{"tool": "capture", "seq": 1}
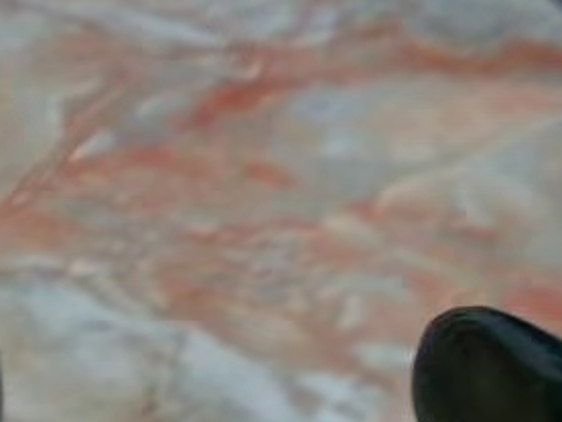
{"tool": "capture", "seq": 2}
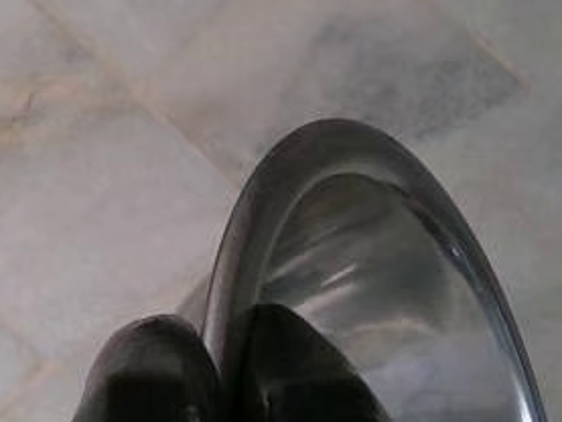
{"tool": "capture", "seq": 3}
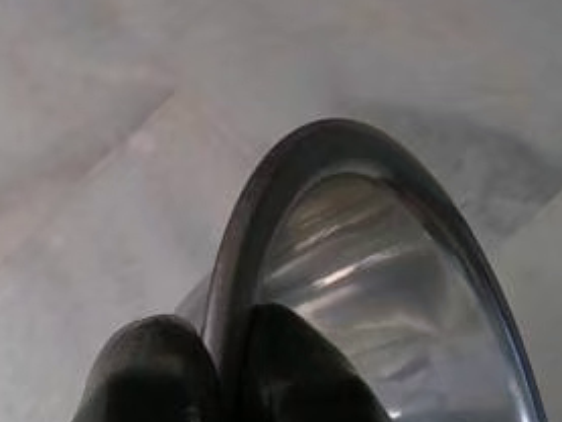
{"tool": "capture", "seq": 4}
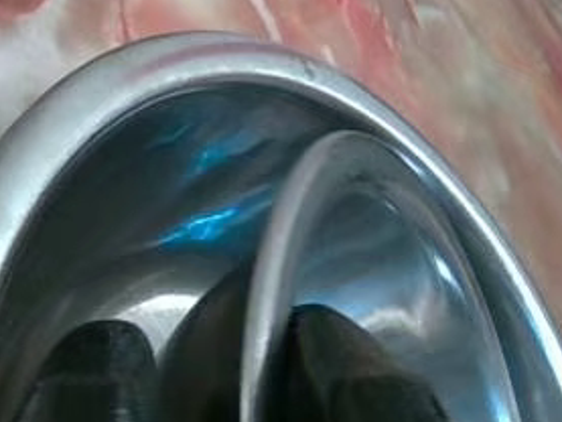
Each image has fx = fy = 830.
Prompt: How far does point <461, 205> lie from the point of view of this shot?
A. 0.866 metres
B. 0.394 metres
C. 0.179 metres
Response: C

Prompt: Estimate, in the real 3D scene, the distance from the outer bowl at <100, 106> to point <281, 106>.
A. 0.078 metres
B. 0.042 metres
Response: B

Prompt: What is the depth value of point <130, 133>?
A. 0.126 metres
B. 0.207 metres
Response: A

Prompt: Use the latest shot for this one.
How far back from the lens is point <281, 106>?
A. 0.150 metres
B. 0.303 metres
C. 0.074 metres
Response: A

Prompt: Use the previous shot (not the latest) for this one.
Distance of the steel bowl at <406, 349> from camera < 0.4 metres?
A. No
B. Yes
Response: B

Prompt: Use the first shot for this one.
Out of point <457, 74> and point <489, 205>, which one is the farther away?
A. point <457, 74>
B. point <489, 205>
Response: A

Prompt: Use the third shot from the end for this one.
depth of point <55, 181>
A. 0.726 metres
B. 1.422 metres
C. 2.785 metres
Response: A

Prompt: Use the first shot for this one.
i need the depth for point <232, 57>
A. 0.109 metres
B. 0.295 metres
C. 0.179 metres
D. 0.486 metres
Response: D

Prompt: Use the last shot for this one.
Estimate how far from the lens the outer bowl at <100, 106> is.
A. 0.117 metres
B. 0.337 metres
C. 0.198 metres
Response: A

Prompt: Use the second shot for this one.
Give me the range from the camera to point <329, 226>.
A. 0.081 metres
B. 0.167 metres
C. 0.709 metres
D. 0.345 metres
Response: B

